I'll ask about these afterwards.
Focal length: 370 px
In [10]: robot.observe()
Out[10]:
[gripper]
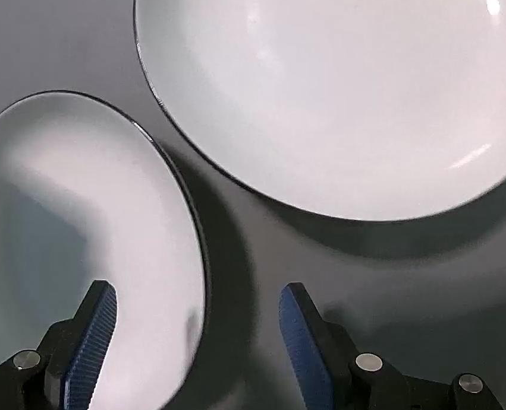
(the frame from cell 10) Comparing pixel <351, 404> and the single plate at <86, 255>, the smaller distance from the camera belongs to pixel <351, 404>.
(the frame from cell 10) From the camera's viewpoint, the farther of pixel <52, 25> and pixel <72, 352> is pixel <52, 25>.
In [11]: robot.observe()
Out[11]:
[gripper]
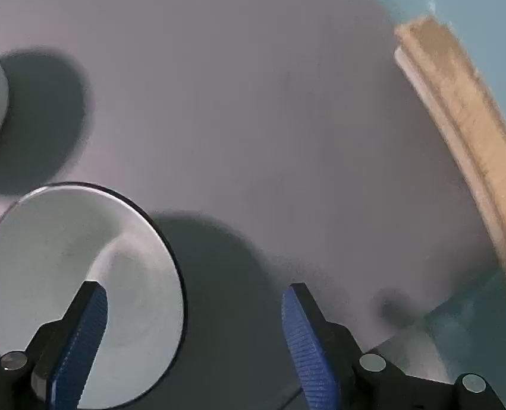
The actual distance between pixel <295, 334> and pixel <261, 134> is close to 13.1 centimeters.
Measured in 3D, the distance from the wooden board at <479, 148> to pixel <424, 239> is 6.2 centimeters.
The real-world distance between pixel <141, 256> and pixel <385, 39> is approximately 20.6 centimeters.
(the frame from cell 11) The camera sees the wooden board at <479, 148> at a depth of 17.2 centimeters.
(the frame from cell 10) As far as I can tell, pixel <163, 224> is 15.2 centimeters from the camera.
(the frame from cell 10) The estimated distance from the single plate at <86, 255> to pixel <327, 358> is 13.8 centimeters.
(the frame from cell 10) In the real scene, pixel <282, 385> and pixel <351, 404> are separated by 9.4 centimeters, point to point.
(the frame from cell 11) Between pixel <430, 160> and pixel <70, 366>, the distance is 21.3 centimeters.
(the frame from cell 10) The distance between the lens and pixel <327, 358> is 8.2 centimeters.
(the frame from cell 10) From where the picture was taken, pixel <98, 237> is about 17.0 centimeters away.
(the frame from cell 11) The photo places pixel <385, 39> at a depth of 21.7 centimeters.
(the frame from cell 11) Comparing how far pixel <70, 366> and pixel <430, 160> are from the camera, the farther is pixel <430, 160>.
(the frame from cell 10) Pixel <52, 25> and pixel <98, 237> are 13.4 centimeters apart.
